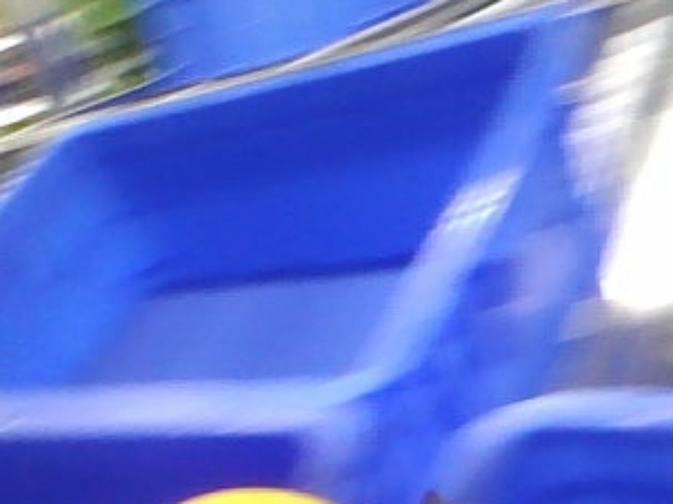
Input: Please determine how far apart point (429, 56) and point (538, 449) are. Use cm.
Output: 37.2 centimetres
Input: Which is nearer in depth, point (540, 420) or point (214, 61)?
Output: point (540, 420)
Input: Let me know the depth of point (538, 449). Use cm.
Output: 39.7 centimetres
